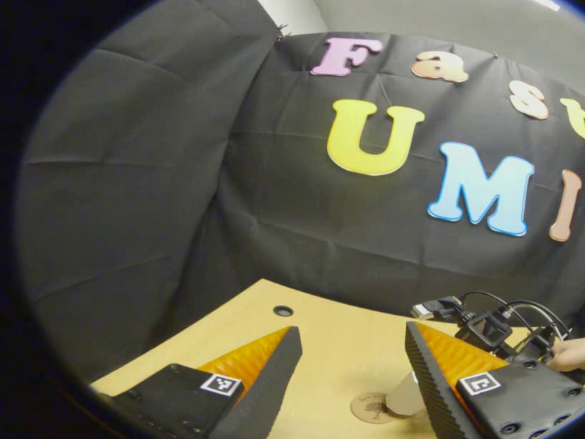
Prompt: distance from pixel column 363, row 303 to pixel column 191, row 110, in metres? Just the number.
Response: 1.114

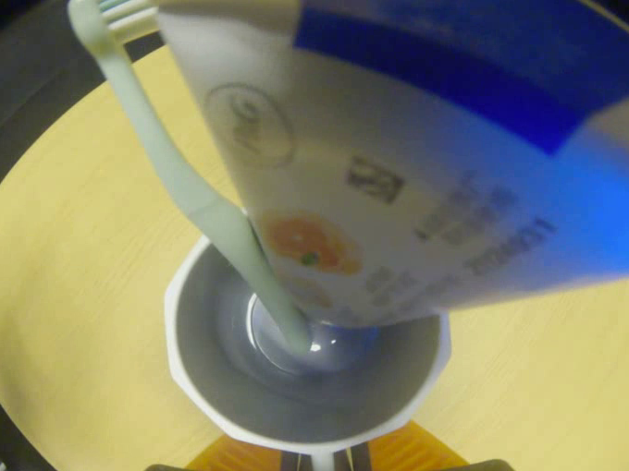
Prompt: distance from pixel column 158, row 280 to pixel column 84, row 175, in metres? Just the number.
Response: 0.166

